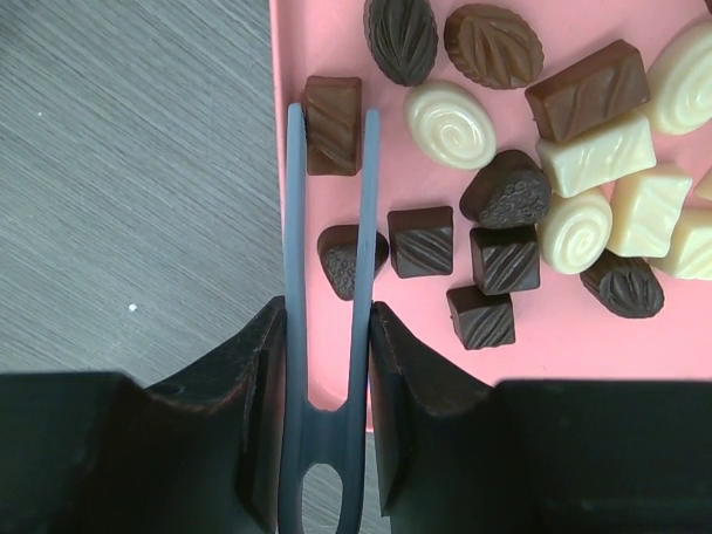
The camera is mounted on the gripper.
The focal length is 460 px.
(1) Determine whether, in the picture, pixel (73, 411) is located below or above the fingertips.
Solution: below
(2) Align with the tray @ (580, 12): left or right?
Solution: right
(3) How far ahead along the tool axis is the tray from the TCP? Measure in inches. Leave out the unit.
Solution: 3
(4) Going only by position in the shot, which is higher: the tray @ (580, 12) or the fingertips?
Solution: the tray @ (580, 12)
